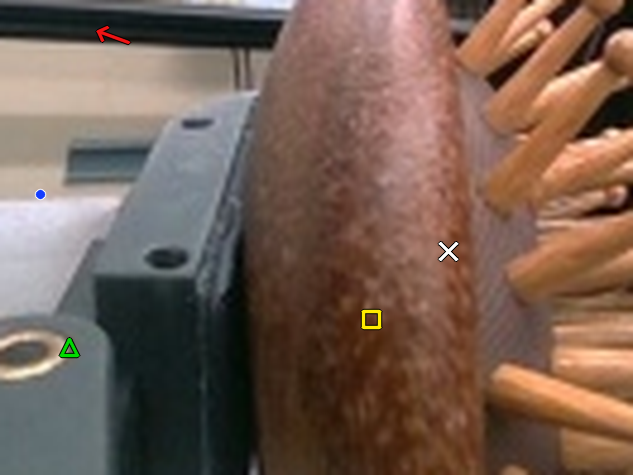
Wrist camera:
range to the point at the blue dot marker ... 1470 mm
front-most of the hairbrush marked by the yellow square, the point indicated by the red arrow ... the hairbrush marked by the yellow square
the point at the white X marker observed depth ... 76 mm
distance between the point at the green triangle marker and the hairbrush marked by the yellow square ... 22 mm
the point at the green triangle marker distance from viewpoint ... 76 mm
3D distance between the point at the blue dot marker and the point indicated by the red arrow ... 497 mm
